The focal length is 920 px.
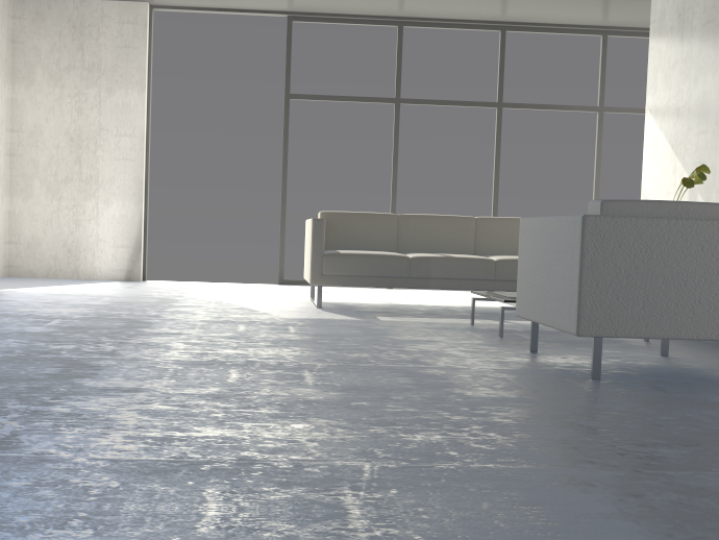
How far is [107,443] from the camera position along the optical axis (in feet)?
6.78

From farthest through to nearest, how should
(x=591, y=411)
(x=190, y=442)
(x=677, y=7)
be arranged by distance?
(x=677, y=7) > (x=591, y=411) > (x=190, y=442)

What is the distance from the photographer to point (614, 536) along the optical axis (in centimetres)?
159

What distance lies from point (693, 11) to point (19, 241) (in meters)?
5.87

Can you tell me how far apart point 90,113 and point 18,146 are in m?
0.71

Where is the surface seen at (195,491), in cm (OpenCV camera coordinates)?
(-31, 42, 172)

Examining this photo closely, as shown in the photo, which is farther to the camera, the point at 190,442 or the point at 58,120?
the point at 58,120

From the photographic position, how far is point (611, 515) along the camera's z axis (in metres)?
1.71

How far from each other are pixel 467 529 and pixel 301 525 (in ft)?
0.93

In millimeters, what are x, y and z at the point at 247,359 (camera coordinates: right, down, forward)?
(-432, 344, 3541)

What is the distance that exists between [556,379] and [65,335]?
214cm

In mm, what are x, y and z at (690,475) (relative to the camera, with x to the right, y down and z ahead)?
(712, 444, 2037)

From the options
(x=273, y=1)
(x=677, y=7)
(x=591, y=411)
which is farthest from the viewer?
(x=273, y=1)

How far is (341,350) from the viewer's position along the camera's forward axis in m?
3.92

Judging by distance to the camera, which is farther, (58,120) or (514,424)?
(58,120)

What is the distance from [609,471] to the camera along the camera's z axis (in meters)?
2.04

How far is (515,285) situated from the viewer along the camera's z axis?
622 centimetres

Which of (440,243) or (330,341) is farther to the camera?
(440,243)

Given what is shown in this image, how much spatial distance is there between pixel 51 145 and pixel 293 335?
466 cm

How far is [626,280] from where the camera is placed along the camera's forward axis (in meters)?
3.38

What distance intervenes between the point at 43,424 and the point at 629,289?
2115 millimetres

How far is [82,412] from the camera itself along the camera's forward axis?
2.40 metres

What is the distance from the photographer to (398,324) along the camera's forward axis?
17.0 feet
